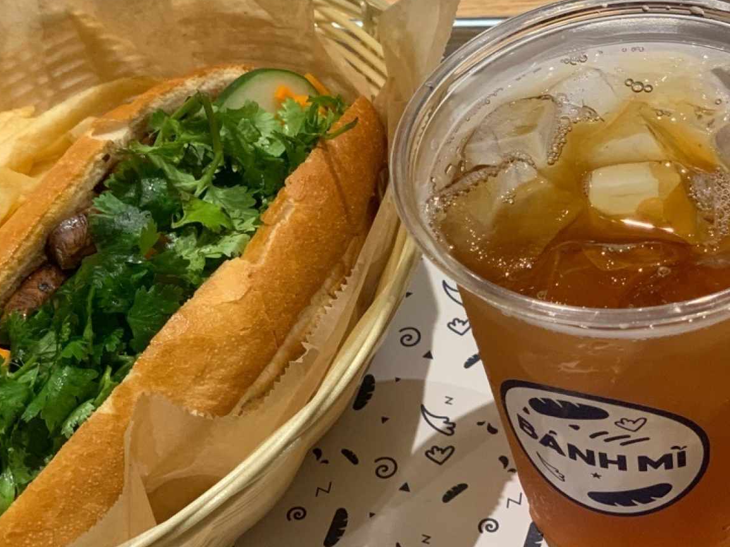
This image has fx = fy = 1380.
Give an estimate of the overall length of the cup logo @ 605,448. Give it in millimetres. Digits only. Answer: 51
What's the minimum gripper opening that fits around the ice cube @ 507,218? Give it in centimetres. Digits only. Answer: 2.4
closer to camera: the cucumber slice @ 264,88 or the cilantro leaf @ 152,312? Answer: cilantro leaf
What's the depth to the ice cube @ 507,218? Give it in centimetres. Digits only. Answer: 34.0
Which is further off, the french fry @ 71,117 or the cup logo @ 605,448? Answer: french fry
